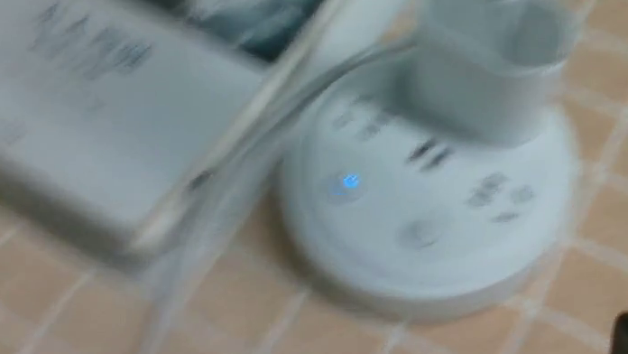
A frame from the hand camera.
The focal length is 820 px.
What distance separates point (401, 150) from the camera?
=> 37.8 centimetres
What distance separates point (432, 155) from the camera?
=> 37.4 centimetres
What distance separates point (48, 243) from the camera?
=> 40.5 centimetres
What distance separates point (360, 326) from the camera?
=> 36.9 centimetres
